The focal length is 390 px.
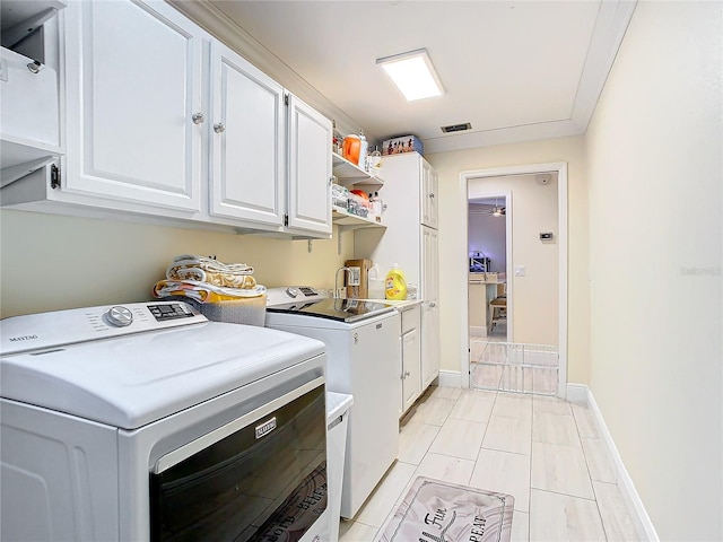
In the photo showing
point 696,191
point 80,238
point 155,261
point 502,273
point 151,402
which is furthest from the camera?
point 502,273

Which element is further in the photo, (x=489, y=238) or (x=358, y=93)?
(x=489, y=238)

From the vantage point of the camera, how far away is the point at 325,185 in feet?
7.29

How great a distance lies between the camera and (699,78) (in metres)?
1.11

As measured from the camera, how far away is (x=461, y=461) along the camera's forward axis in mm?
2377

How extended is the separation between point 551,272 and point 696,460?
4087mm

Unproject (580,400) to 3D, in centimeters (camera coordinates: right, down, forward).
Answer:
(191, 113, 339)

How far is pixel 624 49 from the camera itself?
76.9 inches

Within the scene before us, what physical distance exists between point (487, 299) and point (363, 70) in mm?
5371

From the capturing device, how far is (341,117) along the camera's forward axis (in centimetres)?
303

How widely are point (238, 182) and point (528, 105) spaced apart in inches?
94.2

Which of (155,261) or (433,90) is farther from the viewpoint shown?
(433,90)

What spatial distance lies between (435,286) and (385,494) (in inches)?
79.9

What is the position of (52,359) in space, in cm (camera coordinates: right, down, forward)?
(-68, 20, 86)

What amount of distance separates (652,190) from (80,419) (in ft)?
6.43

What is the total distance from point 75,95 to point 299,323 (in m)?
1.19

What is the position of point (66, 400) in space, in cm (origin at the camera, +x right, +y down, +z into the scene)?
(-57, 25, 75)

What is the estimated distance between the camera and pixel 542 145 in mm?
3482

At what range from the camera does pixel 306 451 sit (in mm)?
1233

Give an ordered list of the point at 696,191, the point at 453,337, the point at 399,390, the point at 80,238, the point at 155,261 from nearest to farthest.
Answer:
the point at 696,191
the point at 80,238
the point at 155,261
the point at 399,390
the point at 453,337

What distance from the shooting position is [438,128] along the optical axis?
3377 millimetres

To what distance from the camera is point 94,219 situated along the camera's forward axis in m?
1.39

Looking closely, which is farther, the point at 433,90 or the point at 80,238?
the point at 433,90
